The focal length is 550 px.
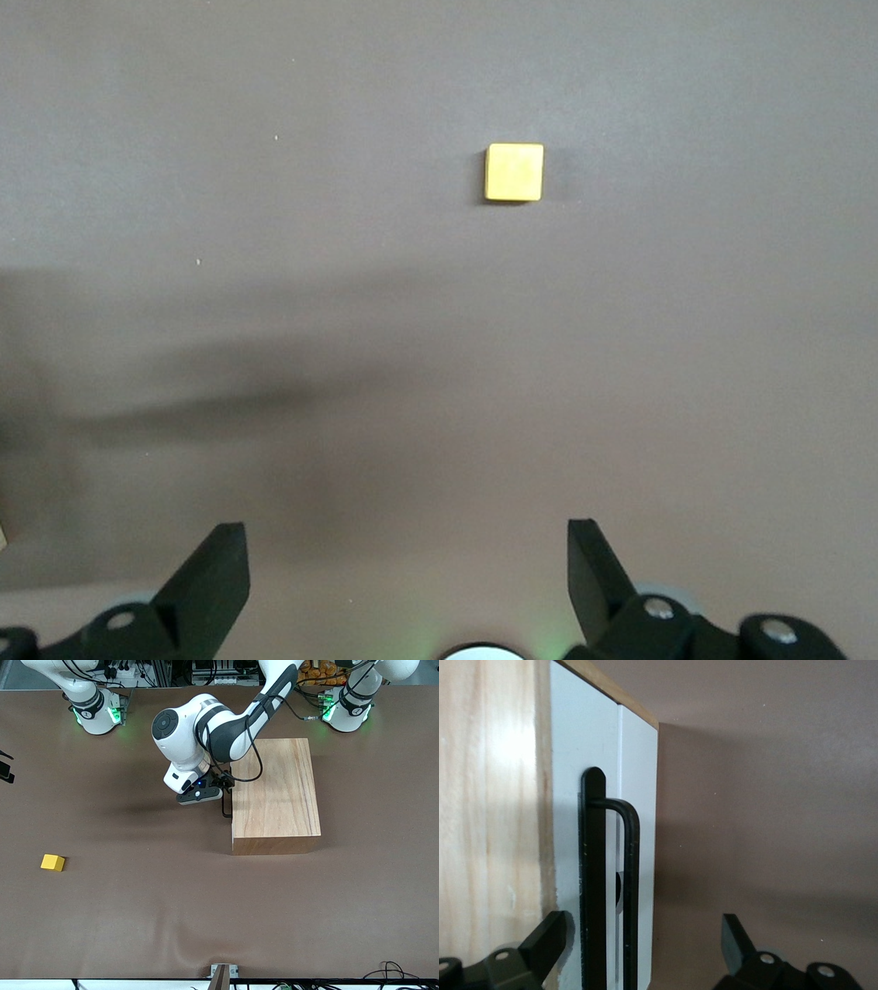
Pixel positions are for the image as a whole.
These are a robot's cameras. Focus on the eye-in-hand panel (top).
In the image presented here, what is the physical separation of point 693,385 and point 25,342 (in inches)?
29.29

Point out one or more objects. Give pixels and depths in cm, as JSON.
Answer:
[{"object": "yellow block", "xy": [513, 172], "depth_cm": 51.2}]

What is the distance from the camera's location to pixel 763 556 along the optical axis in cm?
64.6

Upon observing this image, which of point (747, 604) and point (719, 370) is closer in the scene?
point (719, 370)

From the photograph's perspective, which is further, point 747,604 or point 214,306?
point 747,604

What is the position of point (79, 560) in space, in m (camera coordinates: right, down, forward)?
(-0.449, 0.287, 0.676)

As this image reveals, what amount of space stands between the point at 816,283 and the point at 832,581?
374mm

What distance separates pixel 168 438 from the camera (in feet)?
2.072

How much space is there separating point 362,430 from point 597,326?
0.939ft

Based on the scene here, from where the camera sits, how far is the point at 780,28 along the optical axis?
0.509 metres

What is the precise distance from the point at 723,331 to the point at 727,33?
0.295m

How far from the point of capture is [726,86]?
20.60 inches

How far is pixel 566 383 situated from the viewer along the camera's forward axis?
601 millimetres

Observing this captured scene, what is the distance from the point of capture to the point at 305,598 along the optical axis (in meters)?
0.680

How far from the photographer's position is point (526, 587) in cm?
66.7

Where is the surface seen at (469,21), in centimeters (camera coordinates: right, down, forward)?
(2.9, -29.4, 51.6)

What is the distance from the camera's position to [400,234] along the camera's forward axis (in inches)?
22.34
